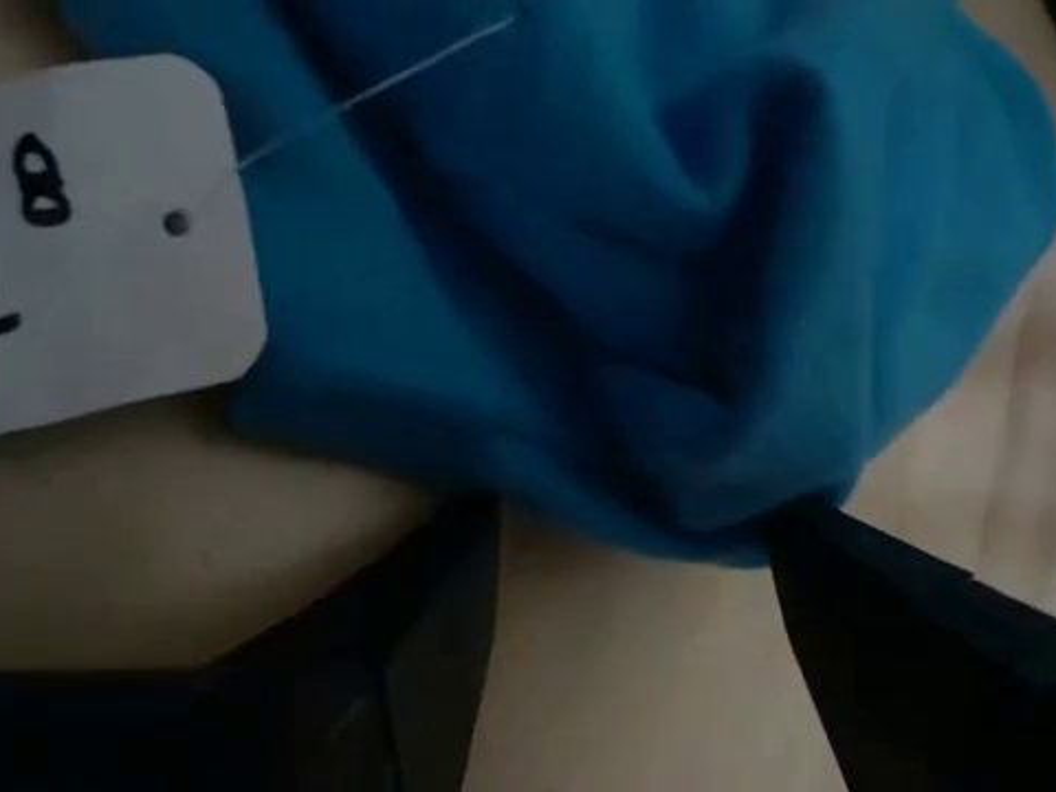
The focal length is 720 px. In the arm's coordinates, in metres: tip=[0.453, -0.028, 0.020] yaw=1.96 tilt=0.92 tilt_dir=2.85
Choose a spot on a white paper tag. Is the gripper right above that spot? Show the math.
White paper tag: at (25, 243)
Spot straight below the gripper: (648, 526)
Gap right in the picture ≈ -0.082 m
Gap up in the picture ≈ 0.023 m
Picture right, in the arm's axes = (cos(yaw), sin(yaw)) = (cos(1.96), sin(1.96)) = (-0.379, 0.925)
Picture up, in the arm's axes = (-sin(yaw), cos(yaw)) = (-0.925, -0.379)
Move = gap right * picture right + gap up * picture up = -0.082 * (-0.379, 0.925) + 0.023 * (-0.925, -0.379) = (0.010, -0.085) m
Target = tip + move = (0.453, -0.028) + (0.010, -0.085) = (0.463, -0.113) m
Length of the move = sqrt(0.010^2 + (-0.085)^2) = 0.086 m
Lined up (within 0.02 m)? 0.086 >= 0.02, so no
